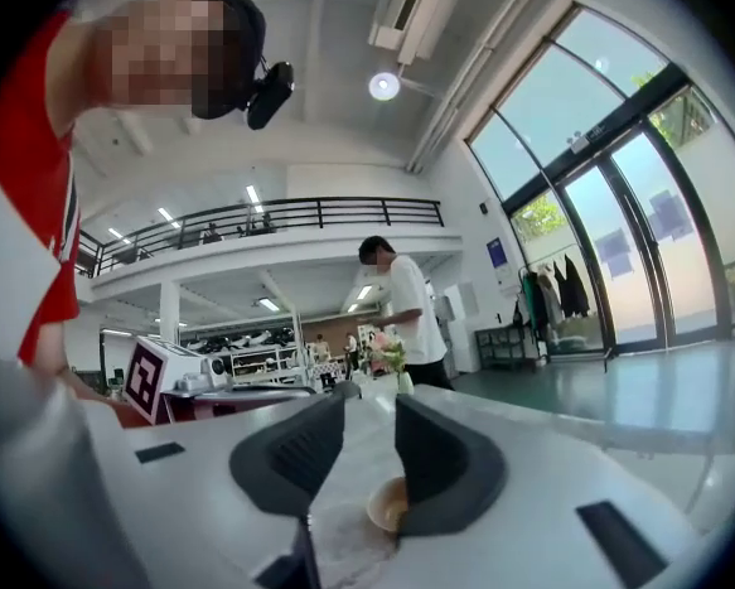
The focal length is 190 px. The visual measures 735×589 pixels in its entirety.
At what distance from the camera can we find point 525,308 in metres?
2.254

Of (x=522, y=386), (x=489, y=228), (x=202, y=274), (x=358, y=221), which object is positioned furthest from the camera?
(x=358, y=221)

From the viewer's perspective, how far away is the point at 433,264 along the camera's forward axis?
4630 millimetres

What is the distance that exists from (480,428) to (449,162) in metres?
4.703

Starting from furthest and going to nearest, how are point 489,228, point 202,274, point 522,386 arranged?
point 489,228 > point 202,274 > point 522,386

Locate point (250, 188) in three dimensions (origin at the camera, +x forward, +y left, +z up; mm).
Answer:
(4343, 3167, 2880)

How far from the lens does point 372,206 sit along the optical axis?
364.9 centimetres

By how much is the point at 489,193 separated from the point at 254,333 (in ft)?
15.294

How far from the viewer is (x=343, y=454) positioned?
16.80 inches

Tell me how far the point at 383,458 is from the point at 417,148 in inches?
201.51

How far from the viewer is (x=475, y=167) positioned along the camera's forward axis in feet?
9.672

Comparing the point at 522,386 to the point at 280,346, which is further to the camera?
the point at 280,346

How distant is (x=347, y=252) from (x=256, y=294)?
2911 mm

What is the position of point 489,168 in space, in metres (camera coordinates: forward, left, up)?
(2.859, -2.290, 2.412)

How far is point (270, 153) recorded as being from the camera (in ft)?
11.359

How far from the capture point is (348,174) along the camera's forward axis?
12.685 ft

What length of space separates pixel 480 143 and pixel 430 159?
1377 millimetres

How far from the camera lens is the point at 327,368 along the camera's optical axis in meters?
5.592

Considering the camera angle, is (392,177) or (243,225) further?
(392,177)

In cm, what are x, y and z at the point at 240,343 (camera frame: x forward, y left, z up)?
(256.7, 196.1, -74.1)

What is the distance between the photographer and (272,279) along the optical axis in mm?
3733

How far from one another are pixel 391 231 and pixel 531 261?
2.426 m

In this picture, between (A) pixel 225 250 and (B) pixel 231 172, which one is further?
(B) pixel 231 172
